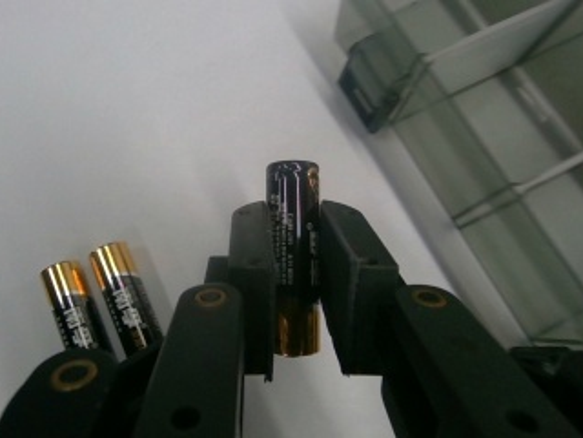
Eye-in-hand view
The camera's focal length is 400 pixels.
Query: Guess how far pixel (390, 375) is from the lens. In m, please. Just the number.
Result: 0.071
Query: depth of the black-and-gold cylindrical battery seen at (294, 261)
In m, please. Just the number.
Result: 0.096
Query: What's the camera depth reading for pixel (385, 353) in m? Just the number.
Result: 0.073
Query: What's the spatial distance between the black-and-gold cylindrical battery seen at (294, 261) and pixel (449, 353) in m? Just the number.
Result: 0.044
